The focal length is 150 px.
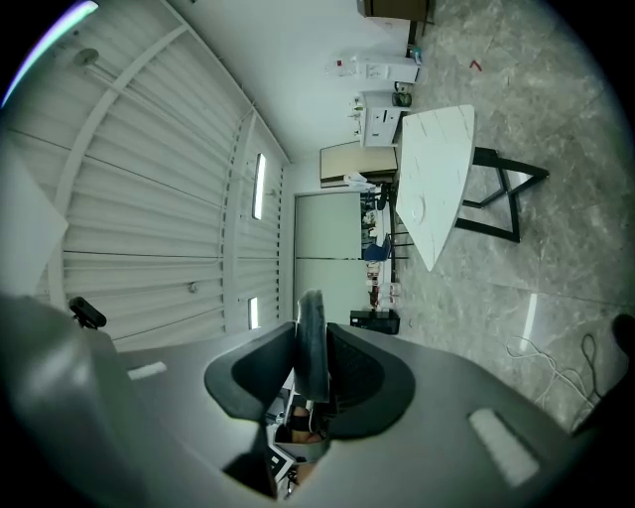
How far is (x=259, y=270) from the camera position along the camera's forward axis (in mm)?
3126

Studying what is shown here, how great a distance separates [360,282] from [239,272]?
9.449ft

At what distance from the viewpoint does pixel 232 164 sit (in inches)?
83.75

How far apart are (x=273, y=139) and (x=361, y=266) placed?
3815 mm

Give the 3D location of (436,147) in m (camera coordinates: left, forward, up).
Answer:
(-0.548, 0.487, 0.472)

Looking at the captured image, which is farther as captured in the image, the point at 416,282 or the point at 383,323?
the point at 383,323

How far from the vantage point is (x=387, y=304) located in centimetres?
300.6

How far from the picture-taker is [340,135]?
10.151ft

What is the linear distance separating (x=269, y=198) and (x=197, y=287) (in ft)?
8.54

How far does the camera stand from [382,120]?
208.9 cm

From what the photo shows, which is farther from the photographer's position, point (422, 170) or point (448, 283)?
point (448, 283)

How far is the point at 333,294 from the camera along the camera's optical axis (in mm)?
3967

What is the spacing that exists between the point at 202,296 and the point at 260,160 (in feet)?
7.69

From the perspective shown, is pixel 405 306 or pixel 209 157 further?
pixel 405 306

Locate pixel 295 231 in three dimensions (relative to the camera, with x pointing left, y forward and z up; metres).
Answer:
(0.568, 4.328, 0.588)

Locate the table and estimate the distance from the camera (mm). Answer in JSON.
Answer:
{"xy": [442, 168], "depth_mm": 482}

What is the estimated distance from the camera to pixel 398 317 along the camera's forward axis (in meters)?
3.00

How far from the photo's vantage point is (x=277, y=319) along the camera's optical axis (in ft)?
12.74
